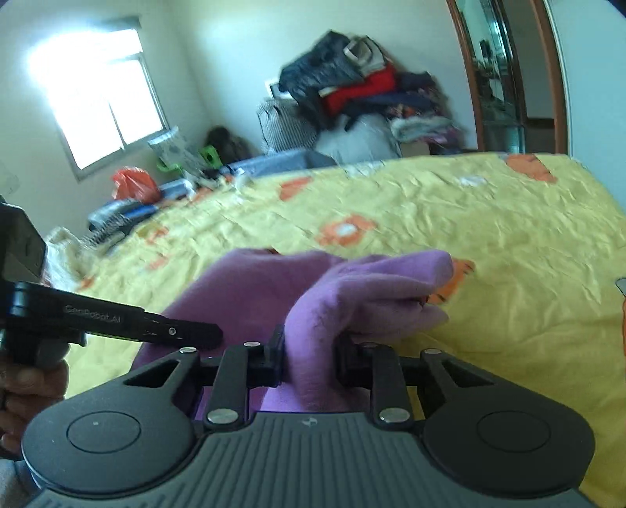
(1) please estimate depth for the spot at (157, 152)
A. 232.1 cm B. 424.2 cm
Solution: A.
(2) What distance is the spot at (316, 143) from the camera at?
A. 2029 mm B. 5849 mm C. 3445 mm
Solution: A.
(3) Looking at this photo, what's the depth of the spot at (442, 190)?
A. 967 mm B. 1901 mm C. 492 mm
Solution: C.
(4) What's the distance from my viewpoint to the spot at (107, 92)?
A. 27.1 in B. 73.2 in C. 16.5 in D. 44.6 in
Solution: B.
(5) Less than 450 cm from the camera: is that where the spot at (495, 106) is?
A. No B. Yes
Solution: B.
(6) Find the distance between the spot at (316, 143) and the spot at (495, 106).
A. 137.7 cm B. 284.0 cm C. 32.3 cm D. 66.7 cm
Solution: B.
